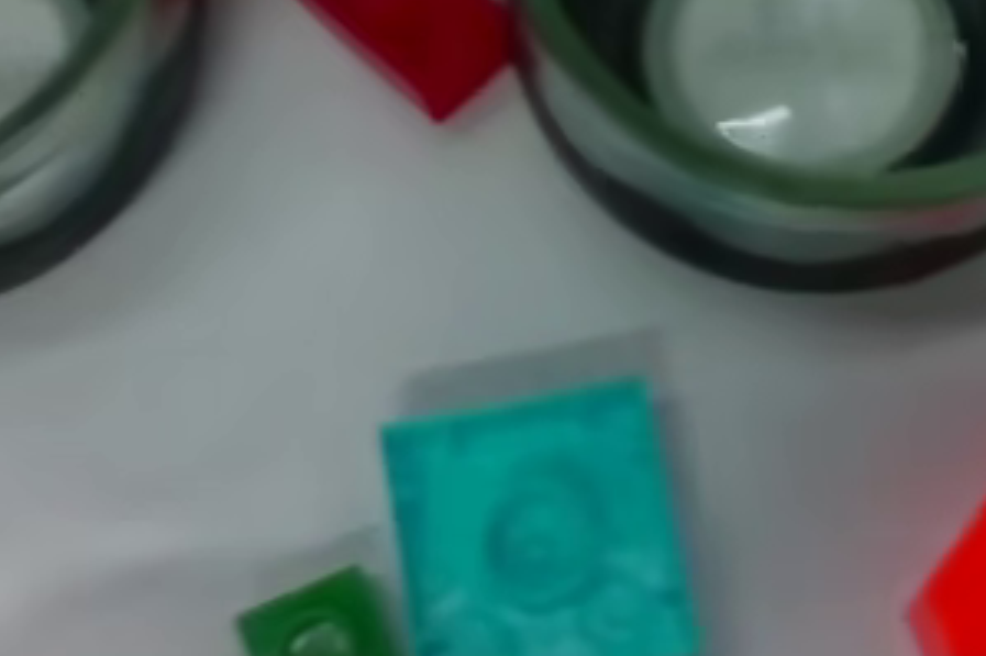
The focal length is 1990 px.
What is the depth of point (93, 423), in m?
0.250
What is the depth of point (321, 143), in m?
0.263
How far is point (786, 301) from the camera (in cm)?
25.2
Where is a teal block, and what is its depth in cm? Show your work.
Pixel: (542, 548)
Opposite edges: (404, 573), (676, 521)
Span in pixels = √((676 - 404)² + (573 - 521)²) = 277 px
Actual span ≈ 3.3 cm
Distance from the camera = focal length × actual span / span in pixels = 1990 × 3.3 / 277 = 23.7 cm
